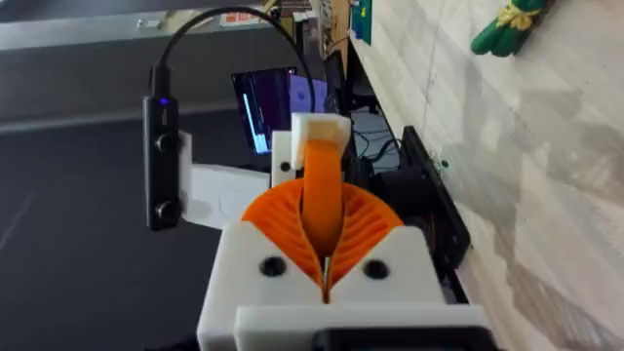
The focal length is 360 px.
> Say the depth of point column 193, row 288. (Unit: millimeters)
Around 2037 millimeters
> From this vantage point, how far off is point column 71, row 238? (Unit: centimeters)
Around 232.8 centimeters
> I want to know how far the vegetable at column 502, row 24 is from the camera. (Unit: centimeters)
Around 24.9 centimeters
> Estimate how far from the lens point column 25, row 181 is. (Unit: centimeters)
Around 270.5 centimeters
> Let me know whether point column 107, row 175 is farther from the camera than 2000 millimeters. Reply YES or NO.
YES
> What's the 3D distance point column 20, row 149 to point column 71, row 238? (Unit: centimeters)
Around 123.8 centimeters
